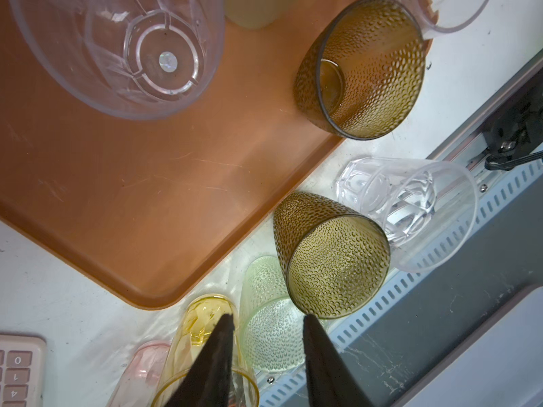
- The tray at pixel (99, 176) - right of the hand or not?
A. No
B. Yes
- A
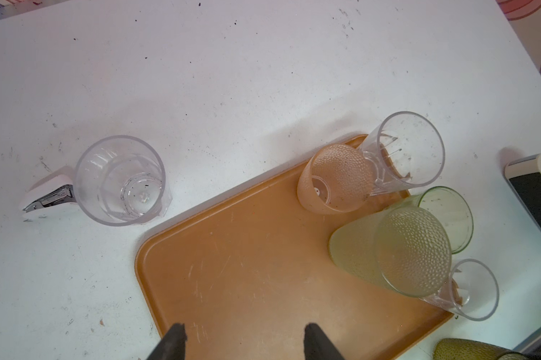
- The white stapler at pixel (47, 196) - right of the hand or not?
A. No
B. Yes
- A
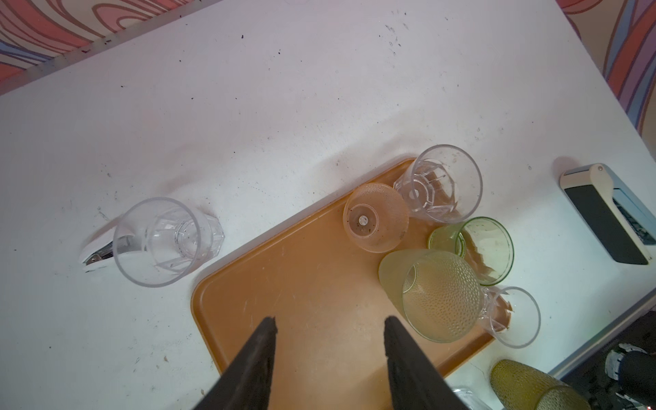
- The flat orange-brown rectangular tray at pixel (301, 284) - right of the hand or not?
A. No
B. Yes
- A
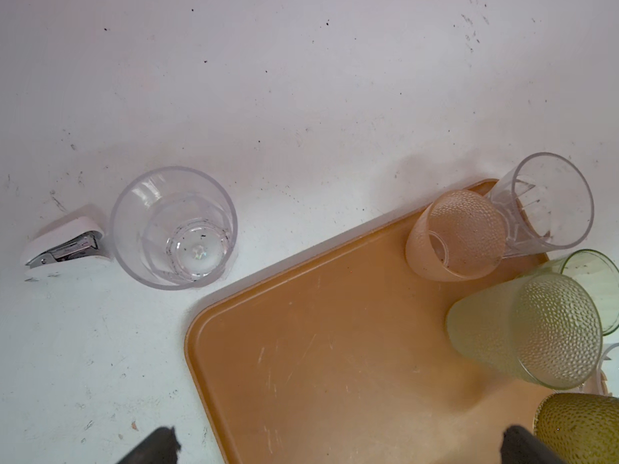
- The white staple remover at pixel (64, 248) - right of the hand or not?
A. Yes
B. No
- B
